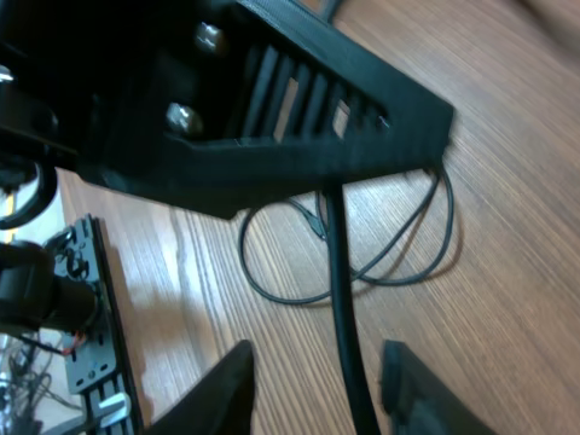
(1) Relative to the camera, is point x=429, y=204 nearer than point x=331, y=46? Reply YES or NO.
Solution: NO
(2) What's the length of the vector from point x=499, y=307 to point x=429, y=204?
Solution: about 13.1 cm
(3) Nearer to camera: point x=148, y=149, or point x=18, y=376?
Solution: point x=148, y=149
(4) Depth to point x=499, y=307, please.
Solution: about 36.5 cm
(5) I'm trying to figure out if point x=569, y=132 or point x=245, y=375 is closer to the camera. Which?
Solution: point x=245, y=375
